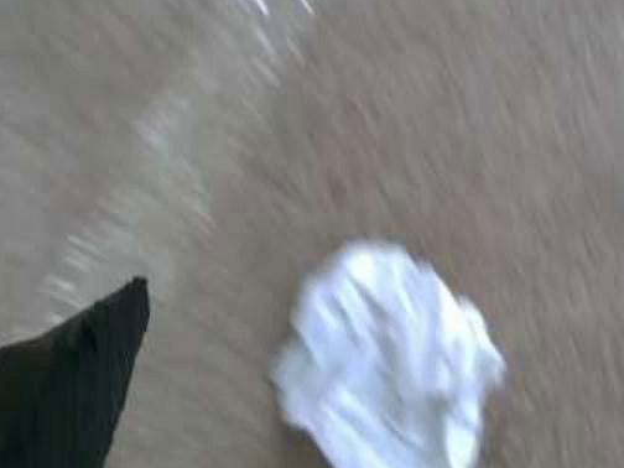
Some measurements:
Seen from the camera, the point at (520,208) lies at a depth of 286 millimeters.
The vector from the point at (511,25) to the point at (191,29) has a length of 161 millimeters.
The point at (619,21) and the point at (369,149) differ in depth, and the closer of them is the point at (369,149).
